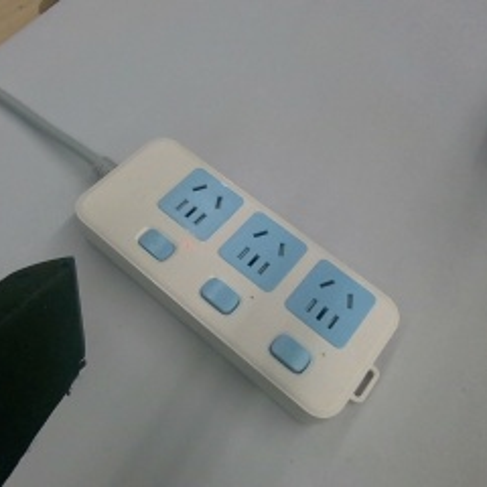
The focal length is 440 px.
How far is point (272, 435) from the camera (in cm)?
21.1
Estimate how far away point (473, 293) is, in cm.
25.5
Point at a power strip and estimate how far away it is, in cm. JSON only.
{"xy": [256, 289], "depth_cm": 21.2}
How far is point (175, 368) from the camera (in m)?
0.221
